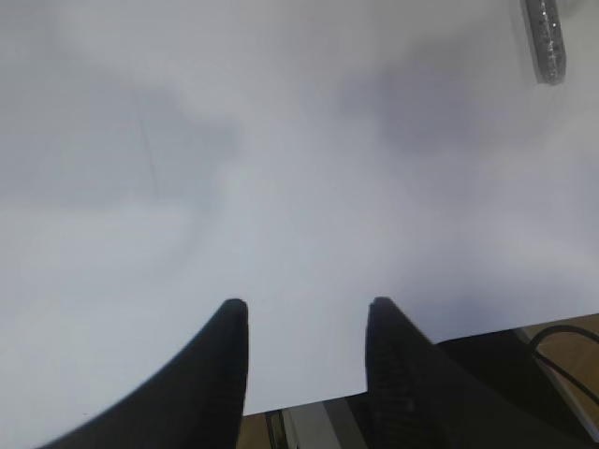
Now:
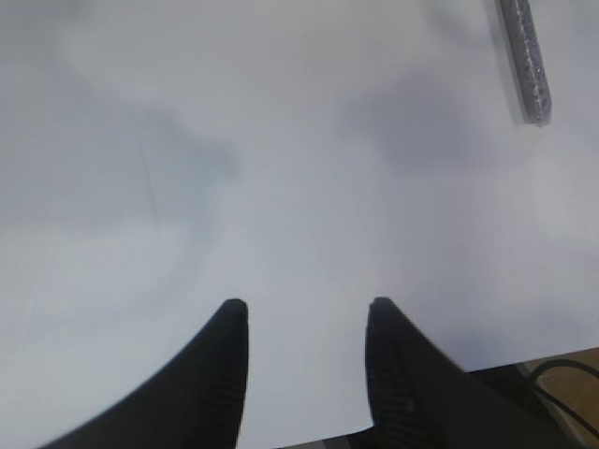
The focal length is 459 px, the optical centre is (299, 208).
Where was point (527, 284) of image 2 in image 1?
[531, 250]
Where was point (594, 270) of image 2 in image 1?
out of view
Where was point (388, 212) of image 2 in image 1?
[392, 175]
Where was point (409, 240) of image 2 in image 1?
[412, 204]
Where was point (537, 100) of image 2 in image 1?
[551, 57]
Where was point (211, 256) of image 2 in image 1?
[209, 218]
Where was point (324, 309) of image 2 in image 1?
[323, 273]
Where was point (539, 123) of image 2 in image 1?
[552, 82]
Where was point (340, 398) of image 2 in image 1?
[338, 361]
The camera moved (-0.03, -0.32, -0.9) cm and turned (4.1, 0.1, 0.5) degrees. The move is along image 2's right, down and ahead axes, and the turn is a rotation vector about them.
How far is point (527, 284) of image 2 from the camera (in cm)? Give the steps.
Match in image 1: (531, 250)
Lens distortion: small
Without the rotation = (531, 250) rotated by (-4.1, -0.1, -0.5) degrees = (533, 281)
Disparity in x = 533 - 527 = 6 px, too small to triangulate
Depth by eye ~ 30.0 cm
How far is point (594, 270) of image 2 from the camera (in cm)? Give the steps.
Match in image 1: out of view, so can't triangulate
Depth by eye ~ 30.6 cm
